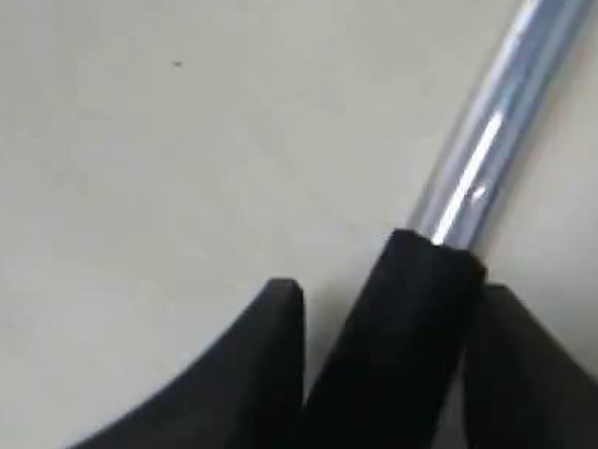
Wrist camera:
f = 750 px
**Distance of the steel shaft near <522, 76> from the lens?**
0.121 metres

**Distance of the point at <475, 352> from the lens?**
0.108 metres

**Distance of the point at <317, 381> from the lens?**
0.122 metres

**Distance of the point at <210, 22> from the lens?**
0.143 metres

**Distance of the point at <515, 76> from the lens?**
0.122 metres

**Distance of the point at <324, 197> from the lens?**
0.133 metres

